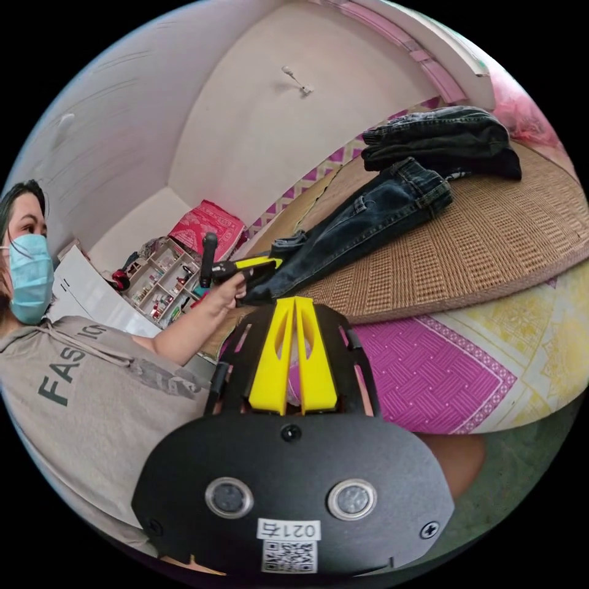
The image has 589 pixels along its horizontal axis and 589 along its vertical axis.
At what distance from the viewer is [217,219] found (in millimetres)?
2508

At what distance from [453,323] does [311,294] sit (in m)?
0.248

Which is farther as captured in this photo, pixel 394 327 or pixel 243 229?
pixel 243 229

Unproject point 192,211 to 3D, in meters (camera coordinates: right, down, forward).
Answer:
(-1.730, -1.471, 2.330)

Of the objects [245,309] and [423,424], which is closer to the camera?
[423,424]

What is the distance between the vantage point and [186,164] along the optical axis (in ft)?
6.421

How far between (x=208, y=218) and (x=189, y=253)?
653mm

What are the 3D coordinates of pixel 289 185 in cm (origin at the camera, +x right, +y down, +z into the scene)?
(-12.5, -147.4, 194.3)

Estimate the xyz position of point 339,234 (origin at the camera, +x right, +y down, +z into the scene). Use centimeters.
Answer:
(7.6, -12.6, 31.1)

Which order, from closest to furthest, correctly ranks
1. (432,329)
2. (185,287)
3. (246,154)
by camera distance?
(432,329)
(246,154)
(185,287)

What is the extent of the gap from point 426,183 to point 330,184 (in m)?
1.118

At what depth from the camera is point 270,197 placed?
7.131 ft

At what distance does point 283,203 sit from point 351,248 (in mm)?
2285

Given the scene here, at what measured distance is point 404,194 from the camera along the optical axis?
0.221 metres

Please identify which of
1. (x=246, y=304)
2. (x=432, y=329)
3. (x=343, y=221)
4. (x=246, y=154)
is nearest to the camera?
(x=432, y=329)

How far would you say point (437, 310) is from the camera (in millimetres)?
158

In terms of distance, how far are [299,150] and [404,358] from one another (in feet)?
7.310

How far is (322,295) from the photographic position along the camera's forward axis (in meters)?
0.317

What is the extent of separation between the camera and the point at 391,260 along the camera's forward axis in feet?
0.801

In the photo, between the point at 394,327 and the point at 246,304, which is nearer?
the point at 394,327

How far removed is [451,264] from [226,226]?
3.007 metres

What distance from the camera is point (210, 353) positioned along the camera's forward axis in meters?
0.509

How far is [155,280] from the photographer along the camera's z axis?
2220mm
